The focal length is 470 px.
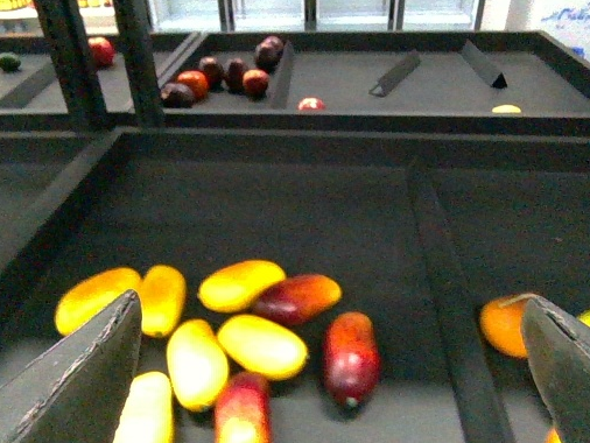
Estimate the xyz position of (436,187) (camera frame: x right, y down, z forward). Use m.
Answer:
(0.273, -0.067, 0.894)

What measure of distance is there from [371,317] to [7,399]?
1.901ft

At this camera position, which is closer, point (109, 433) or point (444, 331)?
point (109, 433)

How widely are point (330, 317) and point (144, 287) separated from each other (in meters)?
0.25

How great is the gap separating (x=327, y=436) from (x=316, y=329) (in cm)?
14.7

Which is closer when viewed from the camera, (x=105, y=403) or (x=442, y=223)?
(x=105, y=403)

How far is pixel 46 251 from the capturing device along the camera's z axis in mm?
717

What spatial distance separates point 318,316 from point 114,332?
1.815 feet

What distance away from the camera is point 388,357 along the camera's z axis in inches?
22.32

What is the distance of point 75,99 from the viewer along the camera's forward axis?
92.5 centimetres

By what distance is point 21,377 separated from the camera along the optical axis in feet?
0.24

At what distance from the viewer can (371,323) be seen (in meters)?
0.61

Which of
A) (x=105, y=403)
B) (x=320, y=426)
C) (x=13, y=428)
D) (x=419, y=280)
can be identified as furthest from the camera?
(x=419, y=280)

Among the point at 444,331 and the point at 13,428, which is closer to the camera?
the point at 13,428

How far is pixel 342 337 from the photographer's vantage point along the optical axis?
53.4 centimetres

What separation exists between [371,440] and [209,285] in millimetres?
272

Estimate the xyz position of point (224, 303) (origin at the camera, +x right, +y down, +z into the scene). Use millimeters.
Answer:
(-91, 106, 603)

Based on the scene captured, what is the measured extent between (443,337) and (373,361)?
0.375 ft

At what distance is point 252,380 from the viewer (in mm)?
498

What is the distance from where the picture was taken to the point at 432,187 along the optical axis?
846mm

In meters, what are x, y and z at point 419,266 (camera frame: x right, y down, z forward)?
(0.188, 0.068, 0.707)

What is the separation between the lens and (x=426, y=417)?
1.650 ft

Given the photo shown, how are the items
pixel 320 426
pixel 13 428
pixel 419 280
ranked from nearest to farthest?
pixel 13 428 < pixel 320 426 < pixel 419 280
